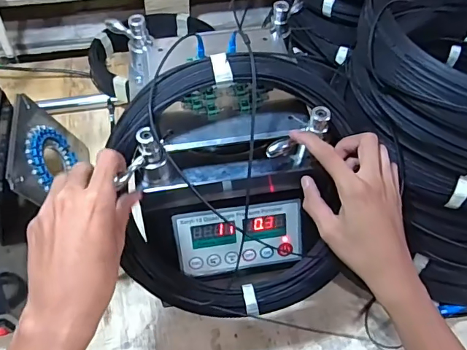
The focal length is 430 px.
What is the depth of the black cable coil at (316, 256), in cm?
47.3
